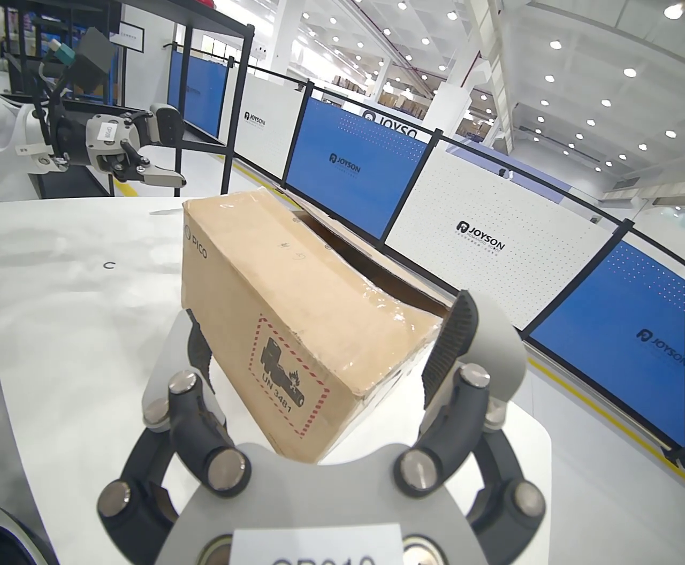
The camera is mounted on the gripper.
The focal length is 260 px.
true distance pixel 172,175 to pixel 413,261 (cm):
240.9
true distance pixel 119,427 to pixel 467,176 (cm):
246.0
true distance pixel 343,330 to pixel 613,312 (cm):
254.7
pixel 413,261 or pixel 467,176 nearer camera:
pixel 467,176
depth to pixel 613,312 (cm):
174.3
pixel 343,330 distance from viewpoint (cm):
22.4
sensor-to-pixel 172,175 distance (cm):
33.2
